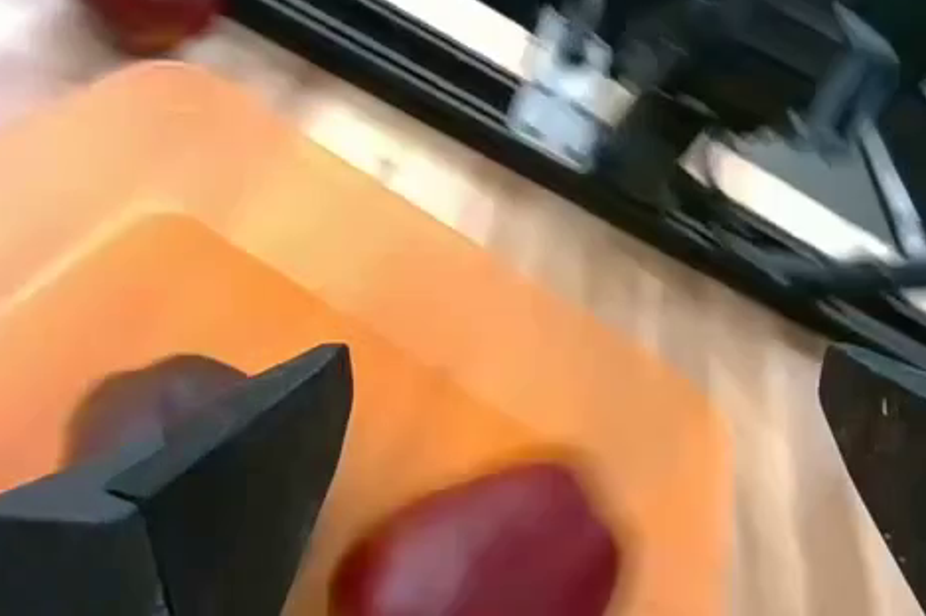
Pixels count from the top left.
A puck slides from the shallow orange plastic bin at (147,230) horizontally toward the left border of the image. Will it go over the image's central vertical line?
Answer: No
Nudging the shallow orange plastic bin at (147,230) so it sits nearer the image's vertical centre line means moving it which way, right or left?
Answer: Right
